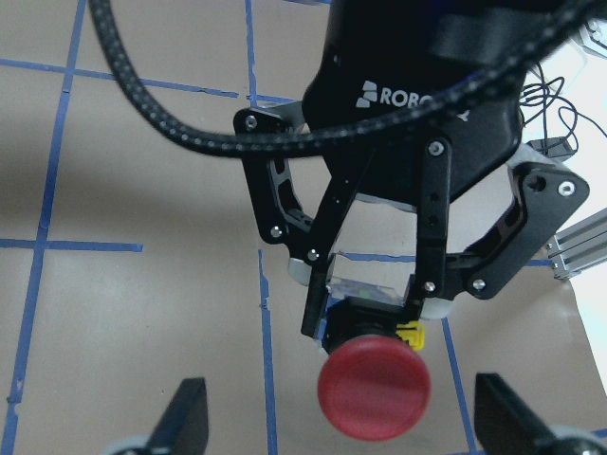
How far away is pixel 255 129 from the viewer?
185mm

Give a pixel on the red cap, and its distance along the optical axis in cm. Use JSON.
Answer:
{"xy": [373, 384], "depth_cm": 15.1}

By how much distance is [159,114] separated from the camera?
11.7cm

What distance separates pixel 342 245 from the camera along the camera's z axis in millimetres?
578

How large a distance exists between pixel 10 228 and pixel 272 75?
404 millimetres

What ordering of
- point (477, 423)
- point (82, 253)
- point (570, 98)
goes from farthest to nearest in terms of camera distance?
point (570, 98), point (82, 253), point (477, 423)

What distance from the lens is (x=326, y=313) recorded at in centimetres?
19.7

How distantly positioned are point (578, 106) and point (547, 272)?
459 millimetres

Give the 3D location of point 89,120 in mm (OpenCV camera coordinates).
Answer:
(-266, -131, 542)

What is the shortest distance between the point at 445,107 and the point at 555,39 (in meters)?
0.035

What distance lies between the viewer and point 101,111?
55.3 centimetres

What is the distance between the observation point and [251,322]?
1.634 ft

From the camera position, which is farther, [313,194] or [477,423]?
[313,194]

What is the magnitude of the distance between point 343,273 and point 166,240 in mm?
220

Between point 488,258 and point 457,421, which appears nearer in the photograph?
point 488,258

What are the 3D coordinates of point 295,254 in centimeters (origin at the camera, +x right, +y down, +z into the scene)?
(-0.5, 1.2, 20.0)

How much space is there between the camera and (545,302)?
2.105 feet

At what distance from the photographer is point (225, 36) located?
2.199ft
